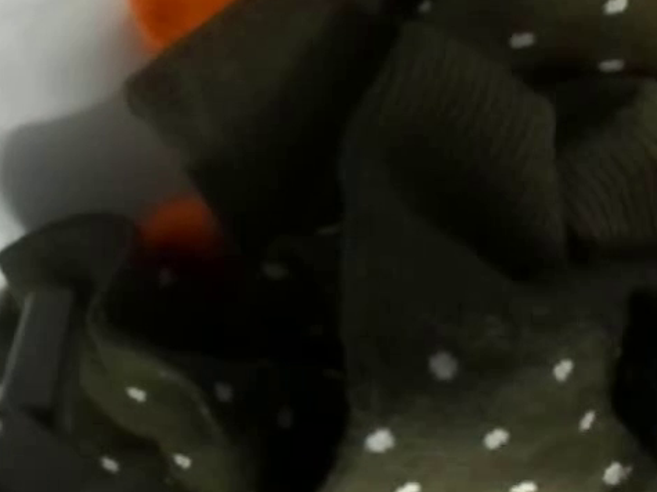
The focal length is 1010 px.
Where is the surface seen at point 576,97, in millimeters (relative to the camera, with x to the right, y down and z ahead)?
(38, -23, 165)

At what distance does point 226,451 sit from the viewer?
16.3 centimetres

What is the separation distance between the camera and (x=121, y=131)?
18.8cm

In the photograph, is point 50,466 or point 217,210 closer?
point 50,466

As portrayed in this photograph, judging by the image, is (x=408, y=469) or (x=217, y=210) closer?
(x=408, y=469)

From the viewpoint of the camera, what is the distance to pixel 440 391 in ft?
0.442

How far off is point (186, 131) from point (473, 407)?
0.188ft

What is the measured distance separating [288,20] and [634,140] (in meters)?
0.056

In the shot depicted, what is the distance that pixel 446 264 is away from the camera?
138 mm

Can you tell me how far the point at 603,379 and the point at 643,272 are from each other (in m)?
0.018

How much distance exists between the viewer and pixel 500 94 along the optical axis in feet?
0.485

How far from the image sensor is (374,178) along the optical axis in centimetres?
14.1

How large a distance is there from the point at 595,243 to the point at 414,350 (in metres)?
0.040

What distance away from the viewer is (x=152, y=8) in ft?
0.531

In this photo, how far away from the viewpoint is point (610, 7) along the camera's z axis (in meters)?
0.165

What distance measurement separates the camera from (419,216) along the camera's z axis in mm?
141

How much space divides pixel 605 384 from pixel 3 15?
0.364 ft

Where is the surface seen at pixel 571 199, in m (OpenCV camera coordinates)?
(0.035, -0.007, 0.159)

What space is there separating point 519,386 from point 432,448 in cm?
1.4

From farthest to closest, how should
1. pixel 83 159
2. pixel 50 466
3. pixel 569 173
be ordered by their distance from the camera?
pixel 83 159 > pixel 569 173 > pixel 50 466

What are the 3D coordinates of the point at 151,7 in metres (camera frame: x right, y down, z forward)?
(-0.029, -0.039, 0.162)

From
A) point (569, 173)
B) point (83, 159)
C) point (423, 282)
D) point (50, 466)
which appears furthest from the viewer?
point (83, 159)

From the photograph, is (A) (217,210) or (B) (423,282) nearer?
(B) (423,282)
